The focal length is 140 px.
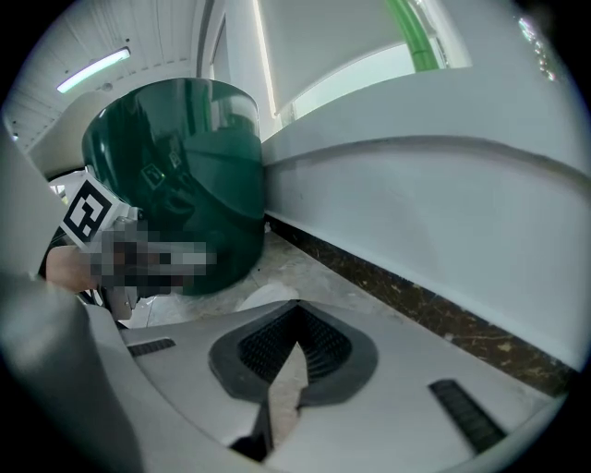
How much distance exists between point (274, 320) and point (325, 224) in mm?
326

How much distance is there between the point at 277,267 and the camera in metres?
0.465

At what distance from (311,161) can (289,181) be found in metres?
0.140

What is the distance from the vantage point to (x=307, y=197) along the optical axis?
1.351 ft

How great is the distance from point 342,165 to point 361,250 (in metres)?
0.192

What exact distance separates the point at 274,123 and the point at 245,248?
0.701 meters

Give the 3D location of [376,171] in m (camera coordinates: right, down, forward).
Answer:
(0.140, -0.111, 0.214)

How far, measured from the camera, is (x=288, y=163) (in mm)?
428

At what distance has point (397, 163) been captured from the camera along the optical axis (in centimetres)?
17.7

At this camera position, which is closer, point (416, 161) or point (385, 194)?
point (416, 161)

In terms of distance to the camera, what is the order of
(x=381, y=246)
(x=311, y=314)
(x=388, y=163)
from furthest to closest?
(x=381, y=246) → (x=388, y=163) → (x=311, y=314)

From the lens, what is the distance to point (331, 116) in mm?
217

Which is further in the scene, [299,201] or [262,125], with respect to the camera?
[262,125]

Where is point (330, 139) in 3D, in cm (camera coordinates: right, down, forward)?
(6.8, -19.1, 24.6)

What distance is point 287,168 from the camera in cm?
44.5

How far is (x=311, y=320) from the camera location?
0.280 feet

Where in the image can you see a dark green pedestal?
(185, 176)

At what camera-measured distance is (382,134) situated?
0.164m
